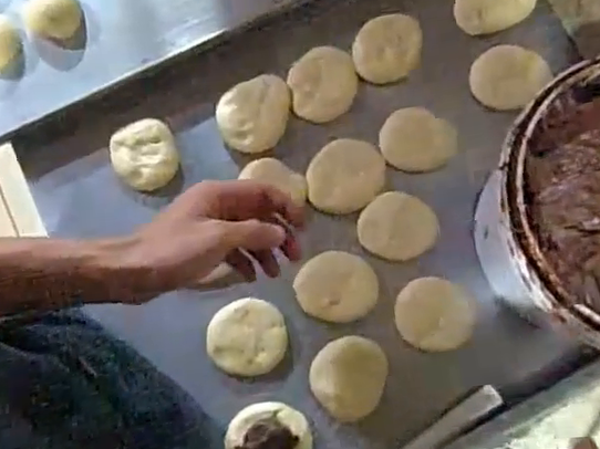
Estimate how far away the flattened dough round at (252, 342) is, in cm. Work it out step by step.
Edges: (205, 339), (289, 339)
Actual size ≈ 7.6 cm
Size in the image = 289 - 205 = 84 px
Focal length ≈ 670 px
Distance = focal length * actual size / size in the image = 670 * 7.6 / 84 = 60.6 cm
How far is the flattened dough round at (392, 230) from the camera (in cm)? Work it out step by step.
Edges: (356, 226), (439, 226)
Actual size ≈ 7.9 cm
Size in the image = 439 - 356 = 83 px
Distance = focal length * actual size / size in the image = 670 * 7.9 / 83 = 63.8 cm
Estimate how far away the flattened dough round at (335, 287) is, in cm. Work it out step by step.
Edges: (293, 287), (379, 287)
Actual size ≈ 8.0 cm
Size in the image = 379 - 293 = 86 px
Distance = focal length * actual size / size in the image = 670 * 8.0 / 86 = 62.3 cm
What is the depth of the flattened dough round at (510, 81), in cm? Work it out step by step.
Edges: (468, 76), (551, 76)
Actual size ≈ 8.4 cm
Size in the image = 551 - 468 = 83 px
Distance = focal length * actual size / size in the image = 670 * 8.4 / 83 = 67.8 cm
